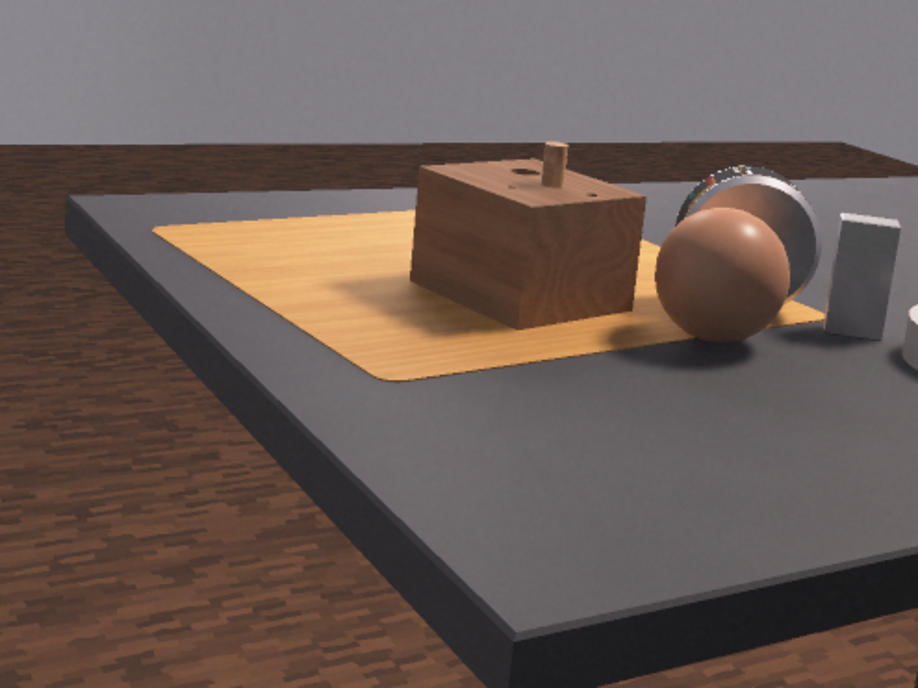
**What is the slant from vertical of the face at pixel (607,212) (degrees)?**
0

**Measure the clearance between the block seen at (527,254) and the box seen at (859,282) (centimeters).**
11.3

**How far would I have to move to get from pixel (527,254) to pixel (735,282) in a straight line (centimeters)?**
11.2

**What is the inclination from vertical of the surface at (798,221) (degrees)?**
1

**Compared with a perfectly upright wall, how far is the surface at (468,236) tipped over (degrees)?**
0

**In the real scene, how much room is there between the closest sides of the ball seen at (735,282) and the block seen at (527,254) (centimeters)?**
2.1

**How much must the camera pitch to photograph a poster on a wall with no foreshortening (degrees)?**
19

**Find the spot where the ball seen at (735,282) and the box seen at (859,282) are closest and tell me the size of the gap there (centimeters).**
4.1

